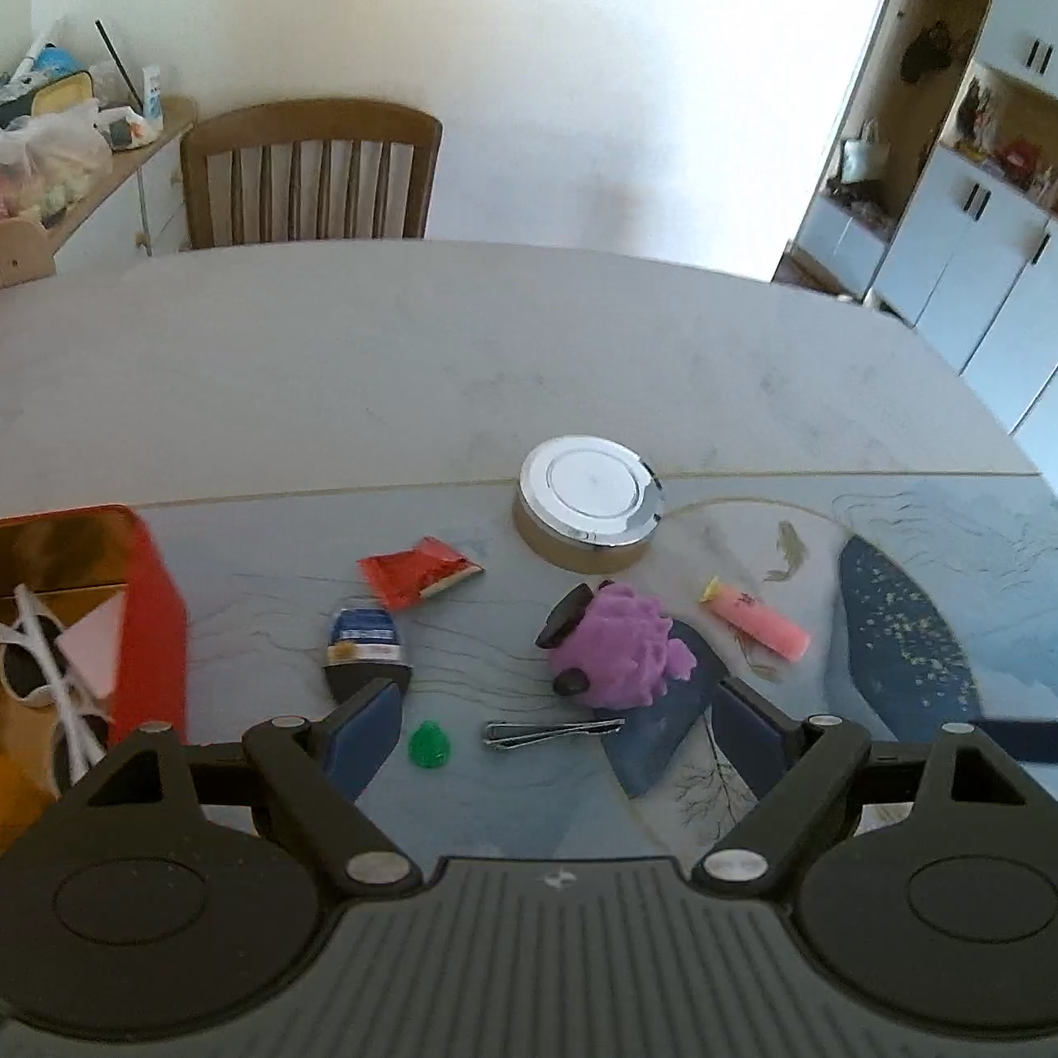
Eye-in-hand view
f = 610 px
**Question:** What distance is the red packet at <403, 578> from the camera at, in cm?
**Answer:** 25.7 cm

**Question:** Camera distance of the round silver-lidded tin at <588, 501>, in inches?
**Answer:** 11.8 in

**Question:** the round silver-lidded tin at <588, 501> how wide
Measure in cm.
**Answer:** 7.2 cm

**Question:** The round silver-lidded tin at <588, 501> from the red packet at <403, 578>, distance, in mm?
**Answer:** 99 mm

